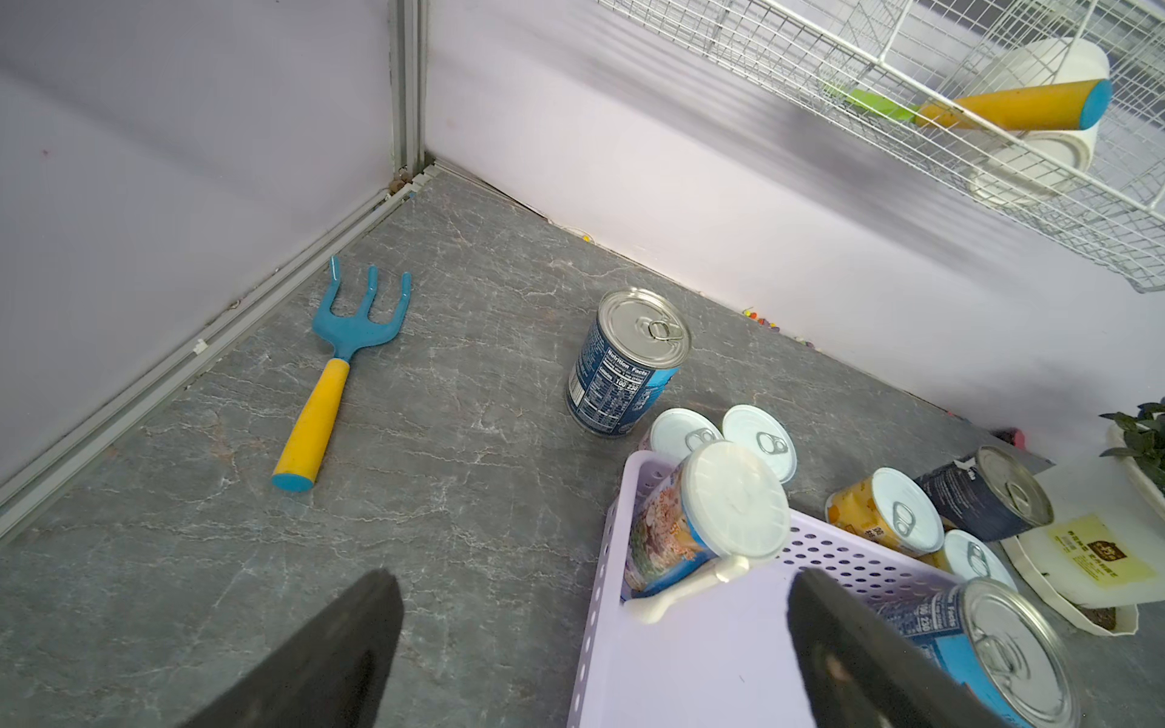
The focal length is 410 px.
the blue-labelled can near x=637, y=347 real width (inches):
3.0
est. length of the blue-labelled can near x=637, y=347 (inches):
5.2
real distance the blue-labelled can near x=637, y=347 to the white lid near x=750, y=426 (inches):
5.7
